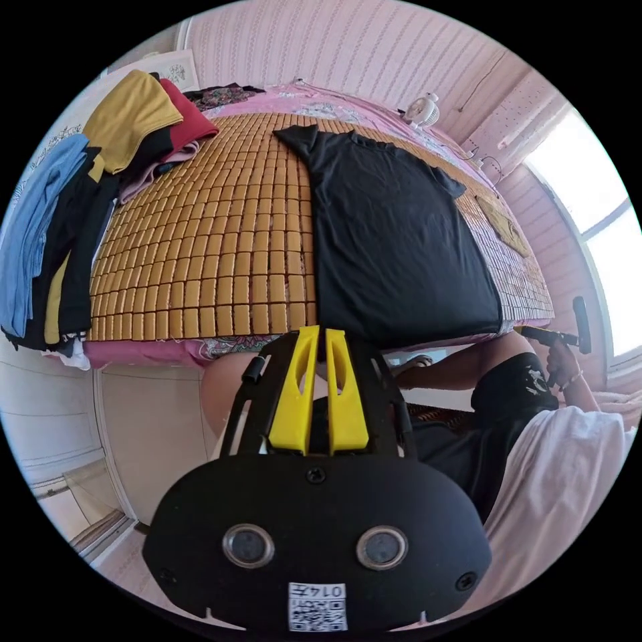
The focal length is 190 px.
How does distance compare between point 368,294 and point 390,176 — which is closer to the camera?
point 368,294

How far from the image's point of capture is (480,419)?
0.335m

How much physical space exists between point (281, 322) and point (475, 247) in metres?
0.613

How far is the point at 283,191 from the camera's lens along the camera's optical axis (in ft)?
1.057

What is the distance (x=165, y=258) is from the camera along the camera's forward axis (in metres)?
0.245

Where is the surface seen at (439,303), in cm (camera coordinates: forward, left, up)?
(34.7, -24.1, 4.9)

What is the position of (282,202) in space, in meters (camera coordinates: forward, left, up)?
(0.315, 0.079, 0.242)

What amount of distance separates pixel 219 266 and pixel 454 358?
81.1cm

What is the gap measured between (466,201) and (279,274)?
0.843 meters

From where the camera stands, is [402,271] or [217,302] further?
[402,271]

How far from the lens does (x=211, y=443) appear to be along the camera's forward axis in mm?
671

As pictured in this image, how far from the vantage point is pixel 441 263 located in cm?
37.1

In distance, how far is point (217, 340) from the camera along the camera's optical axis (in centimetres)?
26.0

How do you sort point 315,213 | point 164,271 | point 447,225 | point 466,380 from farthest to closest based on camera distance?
point 466,380
point 447,225
point 315,213
point 164,271

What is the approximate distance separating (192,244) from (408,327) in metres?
0.411

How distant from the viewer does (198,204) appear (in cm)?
27.8

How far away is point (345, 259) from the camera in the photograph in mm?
312

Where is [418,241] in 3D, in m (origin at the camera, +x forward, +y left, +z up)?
(0.365, -0.213, 0.194)

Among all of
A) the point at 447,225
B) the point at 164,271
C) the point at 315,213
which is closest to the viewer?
the point at 164,271

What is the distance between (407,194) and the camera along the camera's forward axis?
1.375 ft

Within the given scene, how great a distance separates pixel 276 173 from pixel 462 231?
1.796 feet

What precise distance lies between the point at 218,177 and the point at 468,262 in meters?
0.663

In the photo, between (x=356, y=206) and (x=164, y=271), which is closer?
(x=164, y=271)
